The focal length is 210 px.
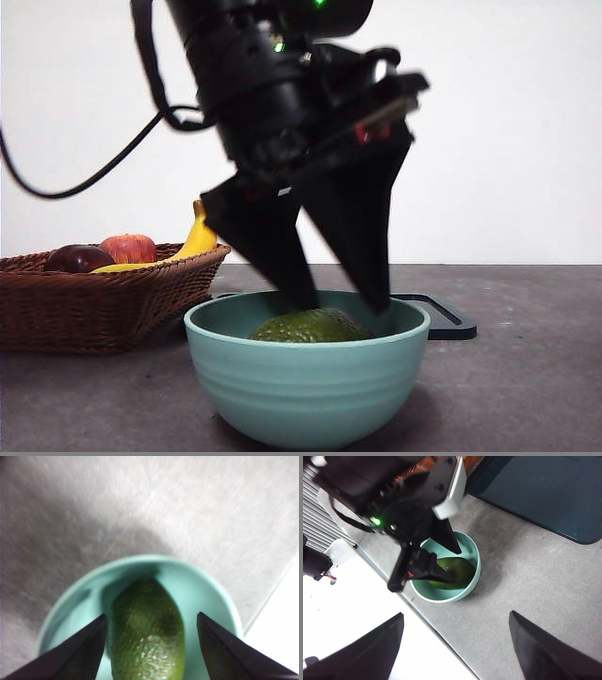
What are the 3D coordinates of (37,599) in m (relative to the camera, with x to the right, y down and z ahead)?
(-0.086, 0.024, 0.160)

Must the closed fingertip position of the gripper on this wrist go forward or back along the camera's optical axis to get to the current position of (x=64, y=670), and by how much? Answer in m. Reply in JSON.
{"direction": "back", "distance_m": 0.049}

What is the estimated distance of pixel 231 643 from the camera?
8.6 centimetres

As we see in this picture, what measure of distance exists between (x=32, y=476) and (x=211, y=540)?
0.149 meters

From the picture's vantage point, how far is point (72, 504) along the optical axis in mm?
160

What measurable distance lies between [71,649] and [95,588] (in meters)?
0.065

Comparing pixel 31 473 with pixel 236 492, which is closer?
pixel 31 473

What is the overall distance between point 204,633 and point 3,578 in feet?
0.471

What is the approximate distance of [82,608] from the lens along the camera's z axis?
0.149 metres

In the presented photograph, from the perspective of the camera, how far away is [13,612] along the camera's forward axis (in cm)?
15.6

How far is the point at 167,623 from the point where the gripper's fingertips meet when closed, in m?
0.009

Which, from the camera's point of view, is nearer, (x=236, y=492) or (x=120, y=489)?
(x=120, y=489)

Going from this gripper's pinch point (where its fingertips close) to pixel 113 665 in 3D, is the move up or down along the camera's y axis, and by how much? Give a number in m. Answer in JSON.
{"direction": "down", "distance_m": 0.026}

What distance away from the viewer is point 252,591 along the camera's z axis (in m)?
0.203

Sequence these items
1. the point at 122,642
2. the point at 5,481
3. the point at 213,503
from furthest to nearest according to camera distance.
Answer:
the point at 213,503 → the point at 5,481 → the point at 122,642

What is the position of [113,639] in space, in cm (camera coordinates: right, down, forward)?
(-2.3, 4.2, 12.6)

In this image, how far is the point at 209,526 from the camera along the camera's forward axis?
0.188 metres

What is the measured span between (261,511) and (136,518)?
117mm

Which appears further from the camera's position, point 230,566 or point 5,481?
point 230,566

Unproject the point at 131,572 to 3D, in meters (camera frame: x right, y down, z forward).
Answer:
(-0.015, 0.003, 0.149)

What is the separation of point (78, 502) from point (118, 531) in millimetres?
36

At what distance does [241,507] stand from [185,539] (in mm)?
61

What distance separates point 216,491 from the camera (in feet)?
0.612

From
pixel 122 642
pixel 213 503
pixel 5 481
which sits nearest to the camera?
pixel 122 642

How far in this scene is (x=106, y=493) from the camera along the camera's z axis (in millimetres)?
166

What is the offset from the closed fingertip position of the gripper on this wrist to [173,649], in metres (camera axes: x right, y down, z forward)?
(0.011, 0.018, 0.001)

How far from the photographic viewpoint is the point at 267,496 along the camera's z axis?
199 mm
